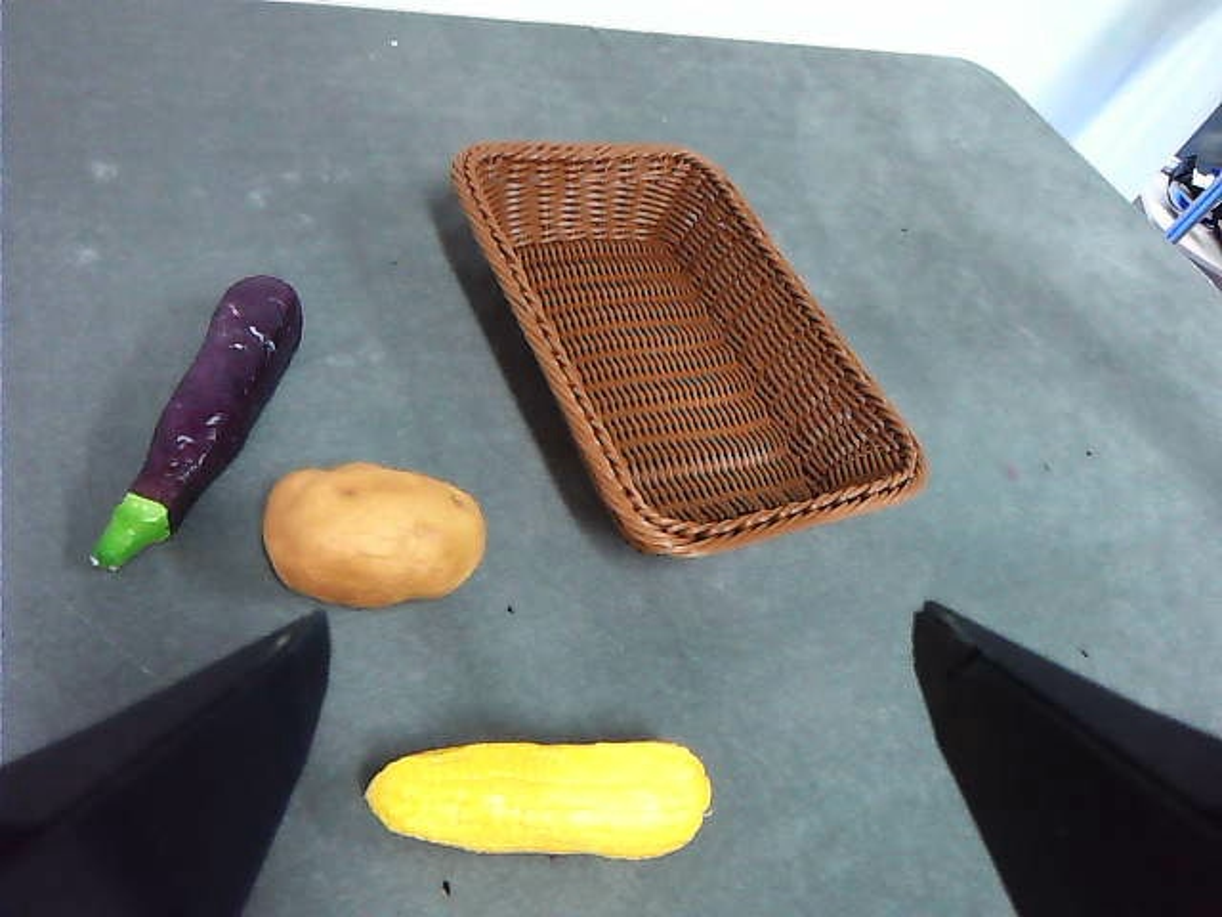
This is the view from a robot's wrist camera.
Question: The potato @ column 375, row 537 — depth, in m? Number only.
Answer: 0.354

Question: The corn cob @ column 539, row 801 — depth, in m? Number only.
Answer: 0.325

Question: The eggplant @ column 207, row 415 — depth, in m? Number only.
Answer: 0.384

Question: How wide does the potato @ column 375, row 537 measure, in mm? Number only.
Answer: 61

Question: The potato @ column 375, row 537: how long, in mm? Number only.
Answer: 92

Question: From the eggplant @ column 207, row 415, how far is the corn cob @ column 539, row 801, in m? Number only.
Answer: 0.220

